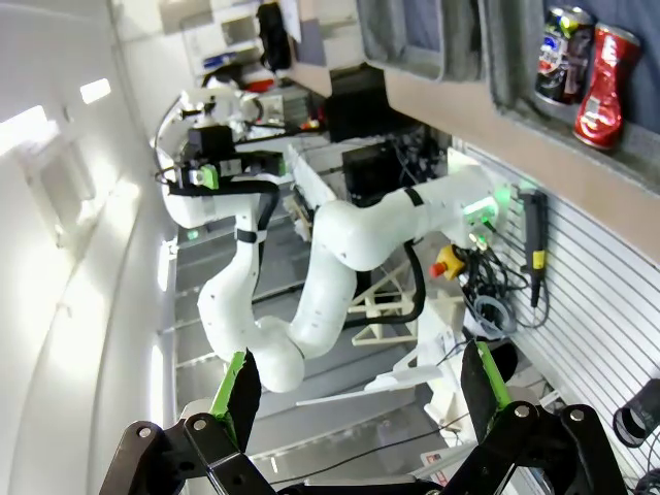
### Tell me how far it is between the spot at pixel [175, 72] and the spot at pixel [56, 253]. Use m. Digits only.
4.176

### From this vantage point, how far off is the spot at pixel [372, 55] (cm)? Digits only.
68.1

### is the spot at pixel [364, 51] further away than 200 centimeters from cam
no

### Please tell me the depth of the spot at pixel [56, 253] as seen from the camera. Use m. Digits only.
2.052

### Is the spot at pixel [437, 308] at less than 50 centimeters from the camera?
no

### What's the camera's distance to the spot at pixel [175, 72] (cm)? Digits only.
507.9

